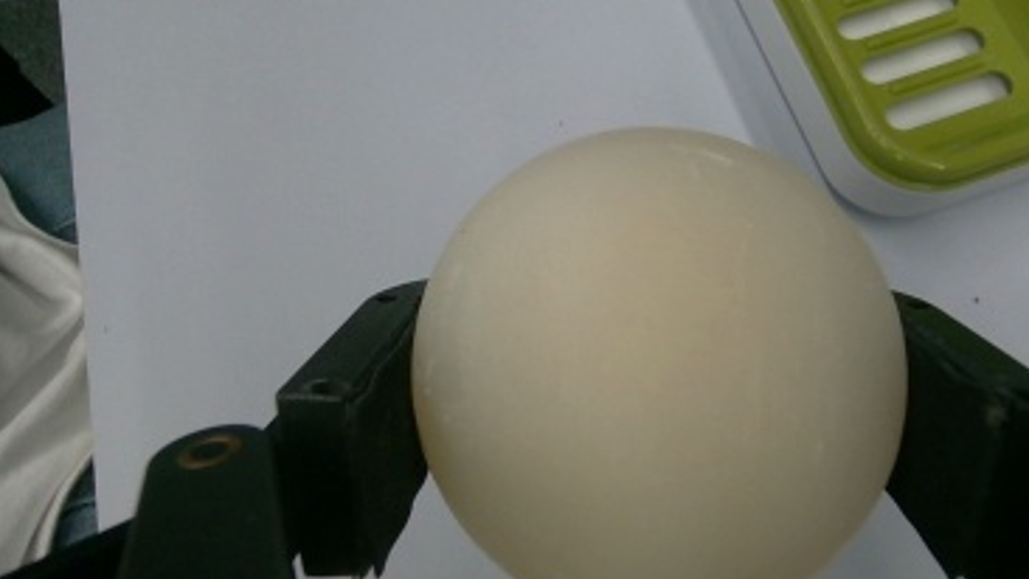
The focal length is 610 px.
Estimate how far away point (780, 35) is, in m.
0.184
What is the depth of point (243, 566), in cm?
4.9
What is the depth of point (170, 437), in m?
0.180
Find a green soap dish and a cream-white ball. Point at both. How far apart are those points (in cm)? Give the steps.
Green soap dish: pixel (968, 51), depth ≈ 19.6 cm
Cream-white ball: pixel (659, 355), depth ≈ 7.1 cm
Difference in the image plane ≈ 14.2 cm
Depth difference = 19.6 - 7.1 = 12.5 cm
Distance = √(difference in the image plane² + depth difference²) = √(14.2² + 12.5²) = 18.9 cm
